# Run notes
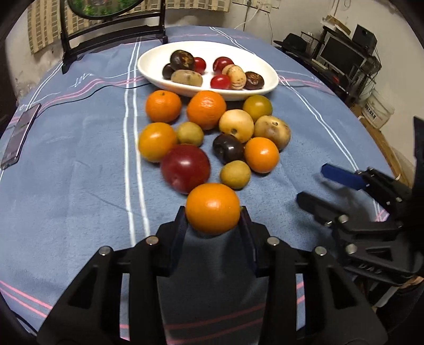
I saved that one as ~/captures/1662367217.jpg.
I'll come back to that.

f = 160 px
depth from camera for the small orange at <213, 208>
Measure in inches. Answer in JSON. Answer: {"result_in": 3.9}
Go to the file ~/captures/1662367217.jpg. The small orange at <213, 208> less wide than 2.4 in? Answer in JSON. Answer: {"result": true}
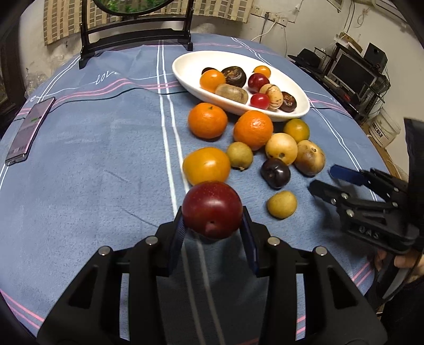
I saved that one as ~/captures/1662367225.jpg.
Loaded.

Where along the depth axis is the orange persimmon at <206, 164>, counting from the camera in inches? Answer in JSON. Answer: {"result_in": 5.0}
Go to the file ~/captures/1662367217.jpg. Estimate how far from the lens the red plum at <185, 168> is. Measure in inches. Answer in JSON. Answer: {"result_in": 4.7}
